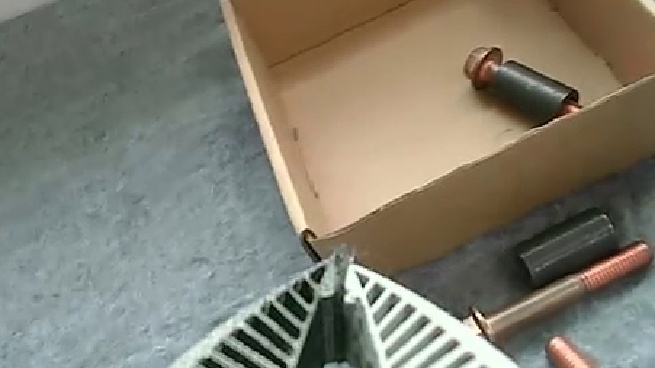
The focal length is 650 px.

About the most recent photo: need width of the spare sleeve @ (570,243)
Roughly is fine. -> 17 mm
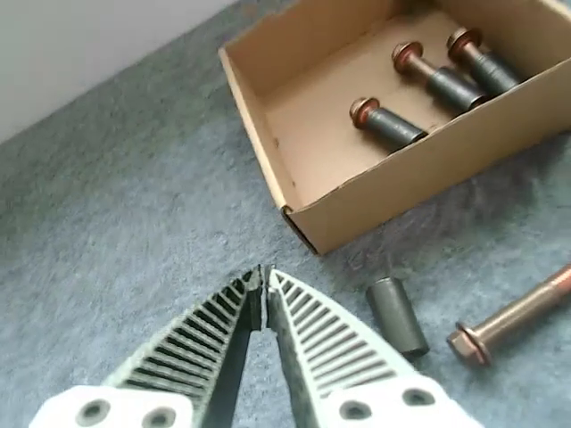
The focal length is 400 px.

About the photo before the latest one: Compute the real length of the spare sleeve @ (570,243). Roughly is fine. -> 34 mm
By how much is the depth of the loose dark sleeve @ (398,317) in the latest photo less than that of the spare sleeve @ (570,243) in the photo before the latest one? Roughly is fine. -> 56 mm
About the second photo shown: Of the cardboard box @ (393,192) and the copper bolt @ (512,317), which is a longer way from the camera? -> The cardboard box
